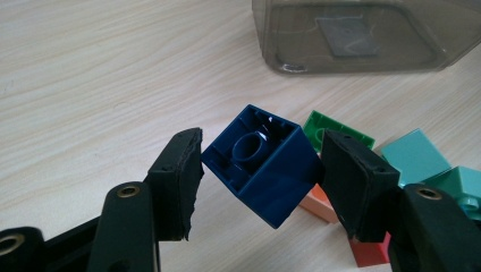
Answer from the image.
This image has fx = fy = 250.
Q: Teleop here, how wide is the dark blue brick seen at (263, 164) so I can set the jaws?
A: 0.04 m
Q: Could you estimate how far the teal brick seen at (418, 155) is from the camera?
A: 0.17 m
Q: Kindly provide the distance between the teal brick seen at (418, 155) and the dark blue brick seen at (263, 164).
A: 0.14 m
